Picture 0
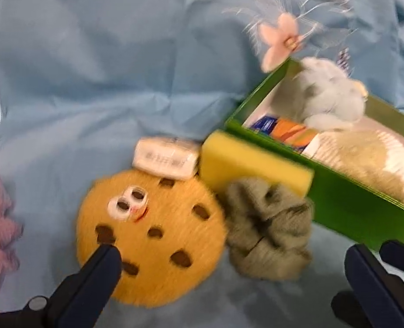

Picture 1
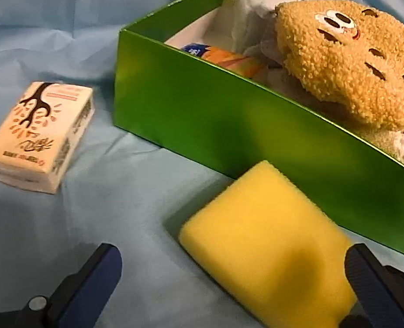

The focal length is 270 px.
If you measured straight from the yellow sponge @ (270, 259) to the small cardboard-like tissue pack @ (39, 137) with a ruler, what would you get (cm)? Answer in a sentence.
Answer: The direct distance between the yellow sponge @ (270, 259) and the small cardboard-like tissue pack @ (39, 137) works out to 13.9 cm.
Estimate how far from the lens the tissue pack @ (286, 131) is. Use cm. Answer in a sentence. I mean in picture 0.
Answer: The tissue pack @ (286, 131) appears at a camera distance of 27.5 cm.
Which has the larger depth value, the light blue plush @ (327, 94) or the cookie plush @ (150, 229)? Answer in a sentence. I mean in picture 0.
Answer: From the camera's viewpoint, the farther of the light blue plush @ (327, 94) and the cookie plush @ (150, 229) is the light blue plush.
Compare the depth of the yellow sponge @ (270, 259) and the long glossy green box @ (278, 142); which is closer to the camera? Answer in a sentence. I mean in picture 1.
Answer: Measured from the camera, the closer of the yellow sponge @ (270, 259) and the long glossy green box @ (278, 142) is the yellow sponge.
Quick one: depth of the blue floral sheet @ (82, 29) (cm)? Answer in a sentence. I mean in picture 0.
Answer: The distance from the camera to the blue floral sheet @ (82, 29) is 27.7 cm.
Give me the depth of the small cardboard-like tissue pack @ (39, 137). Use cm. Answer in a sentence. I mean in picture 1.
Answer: Along the camera's viewing axis, the small cardboard-like tissue pack @ (39, 137) is 13.2 cm out.
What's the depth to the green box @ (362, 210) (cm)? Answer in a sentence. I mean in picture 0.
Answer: The camera is separated from the green box @ (362, 210) by 20.1 cm.
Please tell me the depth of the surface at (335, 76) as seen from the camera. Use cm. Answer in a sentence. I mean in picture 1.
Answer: In camera coordinates, the surface at (335, 76) has a depth of 11.6 cm.
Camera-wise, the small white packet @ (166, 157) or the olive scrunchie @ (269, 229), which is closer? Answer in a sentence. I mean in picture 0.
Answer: Measured from the camera, the closer of the small white packet @ (166, 157) and the olive scrunchie @ (269, 229) is the olive scrunchie.
